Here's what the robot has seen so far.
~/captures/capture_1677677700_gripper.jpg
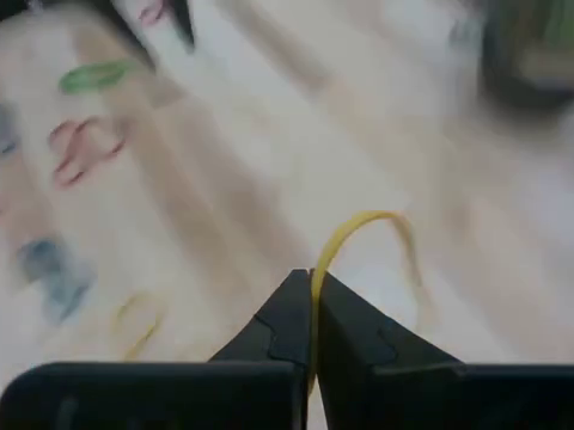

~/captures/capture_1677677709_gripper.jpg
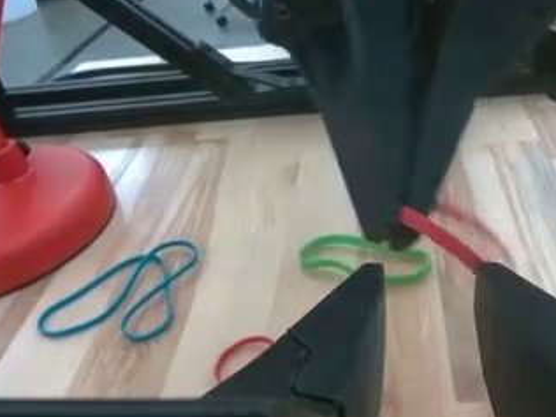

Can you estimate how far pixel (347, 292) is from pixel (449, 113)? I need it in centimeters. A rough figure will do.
It comes to 5 centimeters.
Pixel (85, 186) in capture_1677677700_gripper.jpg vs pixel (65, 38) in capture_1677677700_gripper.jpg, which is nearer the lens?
Looks like pixel (85, 186) in capture_1677677700_gripper.jpg.
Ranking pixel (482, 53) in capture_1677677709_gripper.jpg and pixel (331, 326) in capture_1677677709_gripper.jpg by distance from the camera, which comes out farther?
Pixel (482, 53) in capture_1677677709_gripper.jpg lies farther out.
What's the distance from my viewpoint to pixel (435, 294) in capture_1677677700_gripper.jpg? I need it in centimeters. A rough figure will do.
Estimated at 28 centimeters.
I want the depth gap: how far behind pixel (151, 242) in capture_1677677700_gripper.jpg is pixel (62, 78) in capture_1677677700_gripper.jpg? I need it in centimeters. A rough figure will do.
That's about 11 centimeters.
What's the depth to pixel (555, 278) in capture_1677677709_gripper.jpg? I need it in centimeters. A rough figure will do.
28 centimeters, roughly.
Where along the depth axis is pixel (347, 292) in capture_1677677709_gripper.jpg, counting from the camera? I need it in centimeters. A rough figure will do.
Its depth is about 9 centimeters.
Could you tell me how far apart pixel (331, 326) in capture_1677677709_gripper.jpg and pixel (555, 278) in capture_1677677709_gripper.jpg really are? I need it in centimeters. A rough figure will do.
That's roughly 24 centimeters.
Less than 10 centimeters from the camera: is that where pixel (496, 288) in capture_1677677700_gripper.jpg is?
No.
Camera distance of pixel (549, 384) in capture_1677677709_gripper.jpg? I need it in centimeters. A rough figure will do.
The depth is 7 centimeters.
